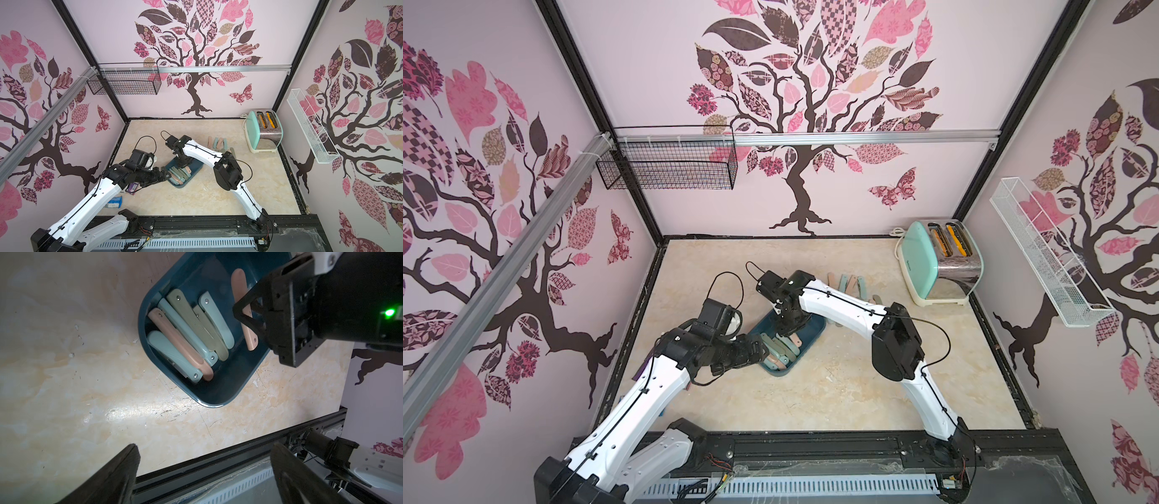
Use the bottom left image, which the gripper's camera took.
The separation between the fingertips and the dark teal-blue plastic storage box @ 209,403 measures 95 millimetres.
